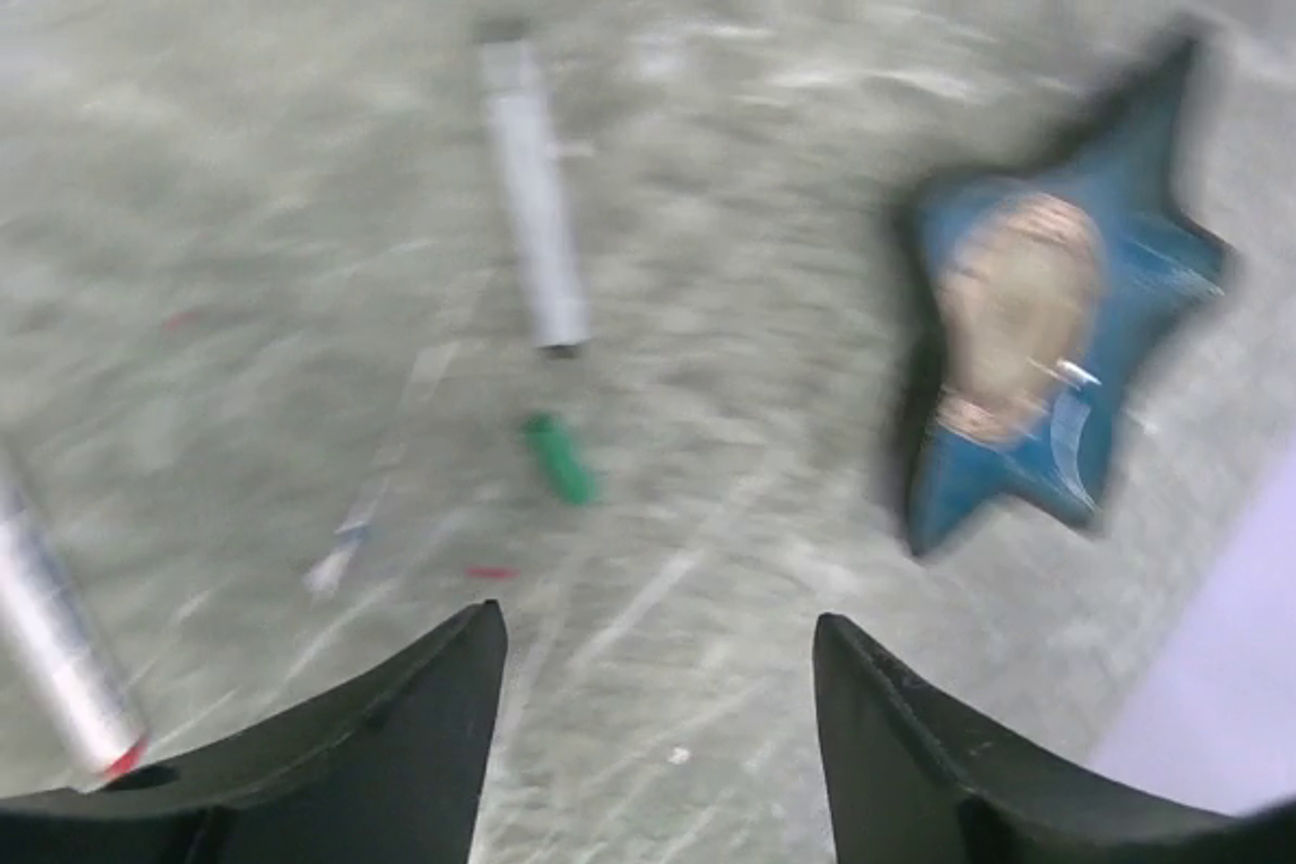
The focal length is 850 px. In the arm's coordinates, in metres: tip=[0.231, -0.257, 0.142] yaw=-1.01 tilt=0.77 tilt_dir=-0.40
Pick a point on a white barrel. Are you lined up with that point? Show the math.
White barrel: at (79, 689)
Where the gripper would land if lowered vertically: (395, 424)
Offset right in the image ≈ -0.090 m
Offset up in the image ≈ -0.051 m
Image right, in the arm's axes = (cos(yaw), sin(yaw)) = (cos(-1.01), sin(-1.01)) = (0.532, -0.847)
Image up, in the arm's axes = (-sin(yaw), cos(yaw)) = (0.847, 0.532)
Move = offset right * image right + offset up * image up = -0.090 * (0.532, -0.847) + (-0.051) * (0.847, 0.532) = (-0.091, 0.049) m
Target = tip + move = (0.231, -0.257) + (-0.091, 0.049) = (0.140, -0.208) m
Length of the move = sqrt((-0.091)^2 + 0.049^2) = 0.103 m
Lined up (within 0.02 m)? 0.103 >= 0.02, so no
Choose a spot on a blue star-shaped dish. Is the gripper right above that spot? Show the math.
Blue star-shaped dish: at (1064, 265)
Where the gripper would land if lowered vertically: (395, 424)
Offset right in the image ≈ 0.290 m
Offset up in the image ≈ 0.018 m
Image right, in the arm's axes = (cos(yaw), sin(yaw)) = (cos(-1.01), sin(-1.01)) = (0.532, -0.847)
Image up, in the arm's axes = (-sin(yaw), cos(yaw)) = (0.847, 0.532)
Move = offset right * image right + offset up * image up = 0.290 * (0.532, -0.847) + 0.018 * (0.847, 0.532) = (0.170, -0.236) m
Target = tip + move = (0.231, -0.257) + (0.170, -0.236) = (0.401, -0.493) m
Length of the move = sqrt(0.170^2 + (-0.236)^2) = 0.291 m
Lined up (within 0.02 m)? 0.291 >= 0.02, so no
